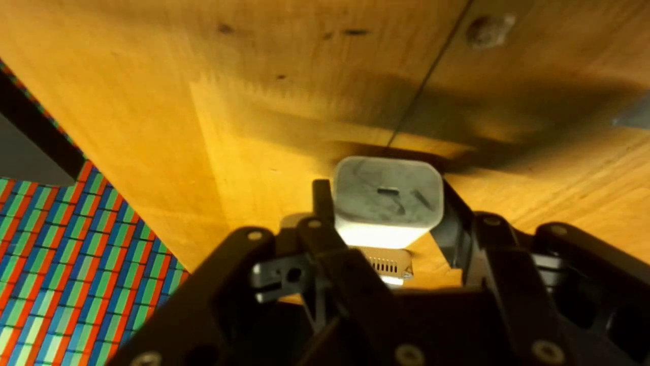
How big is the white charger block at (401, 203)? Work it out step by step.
True size ≈ 4.2 cm
Opposite edges: (333, 199), (443, 207)
Size in the image = √((443 − 333)² + (207 − 199)²) = 110 px
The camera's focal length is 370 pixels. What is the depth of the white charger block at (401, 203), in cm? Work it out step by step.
Depth = focal length × true size / size in the image = 370 × 4.2 / 110 = 14.1 cm
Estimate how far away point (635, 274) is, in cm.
9.8
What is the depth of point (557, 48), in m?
0.095
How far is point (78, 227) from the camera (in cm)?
72.6
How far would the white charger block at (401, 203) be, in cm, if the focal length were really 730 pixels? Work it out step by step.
Depth = focal length × true size / size in the image = 730 × 4.2 / 110 = 27.9 cm
